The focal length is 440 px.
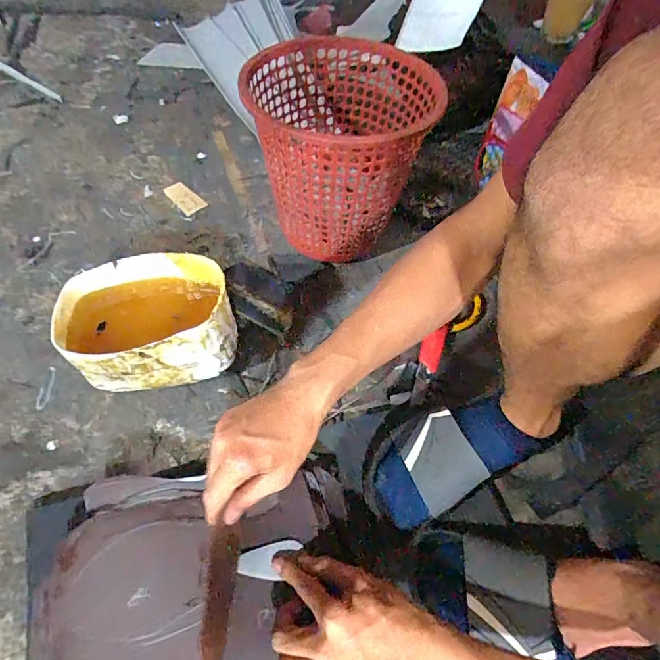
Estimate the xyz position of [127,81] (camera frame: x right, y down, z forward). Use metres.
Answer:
(-0.448, -0.549, 0.961)

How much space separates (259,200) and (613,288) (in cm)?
64.1

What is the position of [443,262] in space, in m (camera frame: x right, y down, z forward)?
(0.104, -0.062, 0.400)

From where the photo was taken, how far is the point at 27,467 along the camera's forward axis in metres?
0.520

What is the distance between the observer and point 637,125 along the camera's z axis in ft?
0.570

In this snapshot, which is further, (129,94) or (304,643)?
(129,94)

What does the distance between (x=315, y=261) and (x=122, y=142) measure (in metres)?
0.475

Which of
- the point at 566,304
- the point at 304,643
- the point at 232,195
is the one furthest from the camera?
the point at 232,195

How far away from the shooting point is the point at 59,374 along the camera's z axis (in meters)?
0.584

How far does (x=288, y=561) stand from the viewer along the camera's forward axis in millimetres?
422

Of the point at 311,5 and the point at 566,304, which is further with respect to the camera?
the point at 311,5

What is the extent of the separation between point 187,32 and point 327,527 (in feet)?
3.704

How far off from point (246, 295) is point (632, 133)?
1.657 ft

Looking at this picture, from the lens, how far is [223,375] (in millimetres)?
586

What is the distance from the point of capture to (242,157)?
841mm

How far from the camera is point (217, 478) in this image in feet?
1.159

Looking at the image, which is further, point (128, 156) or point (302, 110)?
point (128, 156)

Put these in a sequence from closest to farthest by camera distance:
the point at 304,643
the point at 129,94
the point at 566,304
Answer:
the point at 566,304 → the point at 304,643 → the point at 129,94

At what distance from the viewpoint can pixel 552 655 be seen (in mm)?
397

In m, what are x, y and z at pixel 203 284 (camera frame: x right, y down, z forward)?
(-0.163, -0.058, 0.559)

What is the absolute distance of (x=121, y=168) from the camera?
0.802 meters

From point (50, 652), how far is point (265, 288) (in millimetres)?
458
